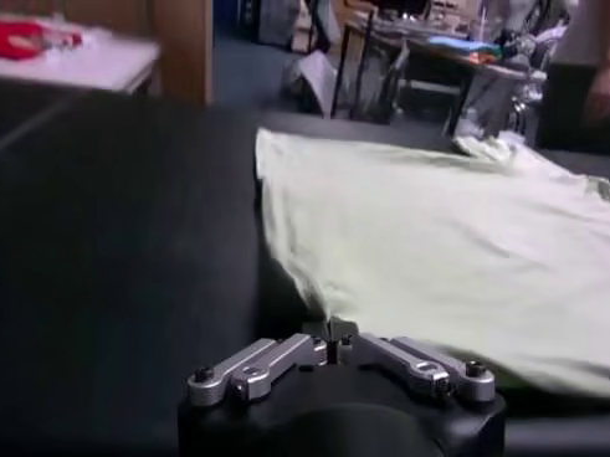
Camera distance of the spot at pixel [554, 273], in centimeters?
Relative to the camera, the spot at pixel [554, 273] sits at a depth of 38.5 cm.
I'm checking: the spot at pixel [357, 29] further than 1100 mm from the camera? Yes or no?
yes
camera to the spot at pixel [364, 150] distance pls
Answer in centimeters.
The camera sees the spot at pixel [364, 150] at a depth of 58.3 cm.
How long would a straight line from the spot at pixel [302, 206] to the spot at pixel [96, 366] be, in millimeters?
A straight line from the spot at pixel [302, 206] to the spot at pixel [96, 366] would be 245 mm long.
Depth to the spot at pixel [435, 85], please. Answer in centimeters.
The z-distance from the camera to the spot at pixel [435, 85] is 391.6 cm.
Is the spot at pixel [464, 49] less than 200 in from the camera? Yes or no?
yes
